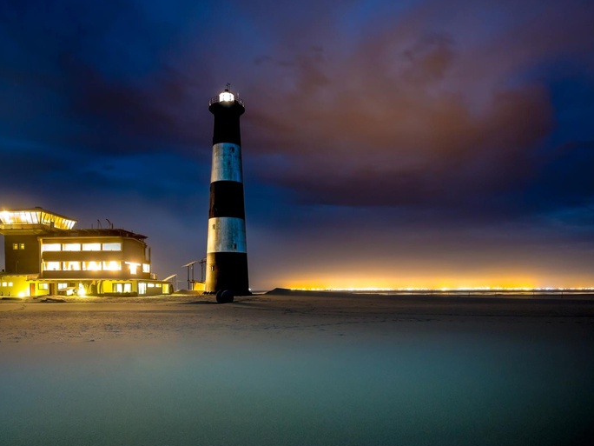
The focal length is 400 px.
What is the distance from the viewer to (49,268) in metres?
55.4

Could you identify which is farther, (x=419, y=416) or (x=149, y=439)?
(x=419, y=416)

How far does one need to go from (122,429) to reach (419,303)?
97.1 feet

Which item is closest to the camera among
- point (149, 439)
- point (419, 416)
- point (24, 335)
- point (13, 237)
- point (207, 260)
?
point (149, 439)

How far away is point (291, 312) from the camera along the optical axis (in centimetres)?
2319

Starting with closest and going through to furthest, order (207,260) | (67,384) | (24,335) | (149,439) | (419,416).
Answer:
(149,439) < (419,416) < (67,384) < (24,335) < (207,260)

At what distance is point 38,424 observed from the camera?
17.0 feet

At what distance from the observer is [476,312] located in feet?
75.8

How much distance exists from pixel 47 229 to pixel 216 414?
65.0 metres

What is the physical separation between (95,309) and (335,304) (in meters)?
16.9

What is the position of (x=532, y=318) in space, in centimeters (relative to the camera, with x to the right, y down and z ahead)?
(1105, 451, 1926)

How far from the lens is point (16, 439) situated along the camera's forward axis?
4721mm

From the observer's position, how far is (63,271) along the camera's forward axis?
5515cm

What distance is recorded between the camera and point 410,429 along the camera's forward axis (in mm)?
5210

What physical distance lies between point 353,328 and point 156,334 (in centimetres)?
723

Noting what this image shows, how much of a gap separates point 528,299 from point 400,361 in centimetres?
3599

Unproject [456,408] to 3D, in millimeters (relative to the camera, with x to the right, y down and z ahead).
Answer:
(2331, 2726, 5986)

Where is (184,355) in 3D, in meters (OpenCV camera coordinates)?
(-2.83, 3.31, 9.88)

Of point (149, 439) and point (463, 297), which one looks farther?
point (463, 297)

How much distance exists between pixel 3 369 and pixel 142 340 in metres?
4.26

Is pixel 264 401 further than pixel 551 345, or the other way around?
pixel 551 345

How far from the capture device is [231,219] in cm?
3824

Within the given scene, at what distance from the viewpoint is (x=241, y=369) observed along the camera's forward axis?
8.44 m
